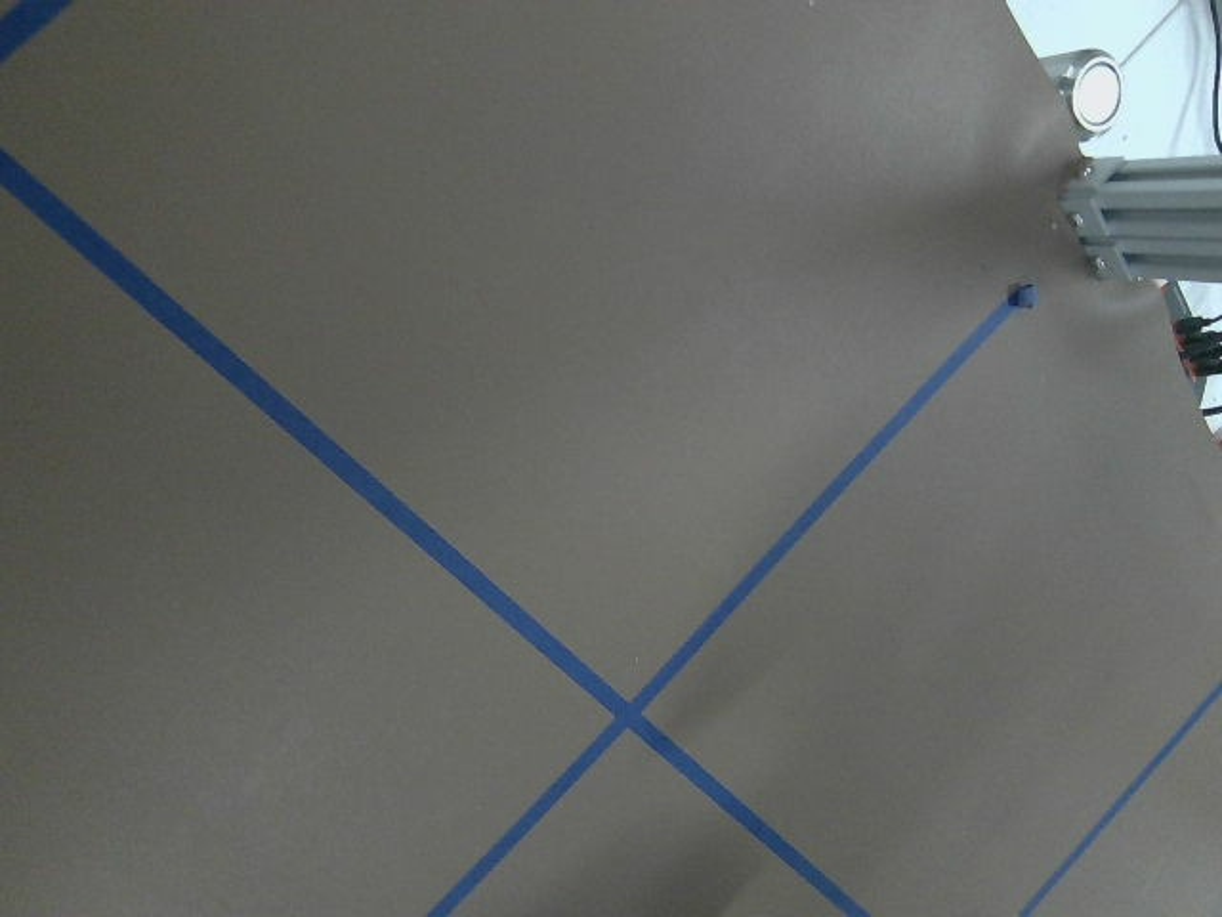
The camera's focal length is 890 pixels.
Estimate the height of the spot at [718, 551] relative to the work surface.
about 0 millimeters
